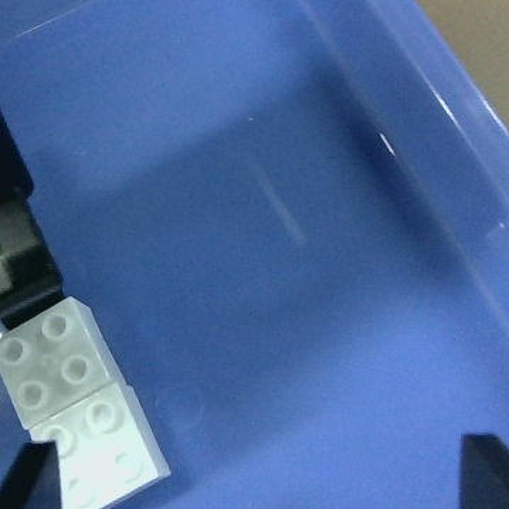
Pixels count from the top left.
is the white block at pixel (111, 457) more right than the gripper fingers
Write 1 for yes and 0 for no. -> 0
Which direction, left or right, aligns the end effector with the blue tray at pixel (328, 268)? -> Confirmed: right.
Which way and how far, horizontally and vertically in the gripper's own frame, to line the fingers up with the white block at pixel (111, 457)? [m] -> Move the gripper 0.042 m to the left and 0.024 m down.
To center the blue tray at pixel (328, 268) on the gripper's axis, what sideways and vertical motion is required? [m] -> Aligning the claw with the blue tray at pixel (328, 268) in the gripper's own frame takes 0.031 m to the right and 0.030 m up.
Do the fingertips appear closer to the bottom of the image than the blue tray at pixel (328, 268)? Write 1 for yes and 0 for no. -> 1.
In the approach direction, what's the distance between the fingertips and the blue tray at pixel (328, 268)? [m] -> Roughly 0.080 m.
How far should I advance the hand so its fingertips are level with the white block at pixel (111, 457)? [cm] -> Approx. 4.5 cm.
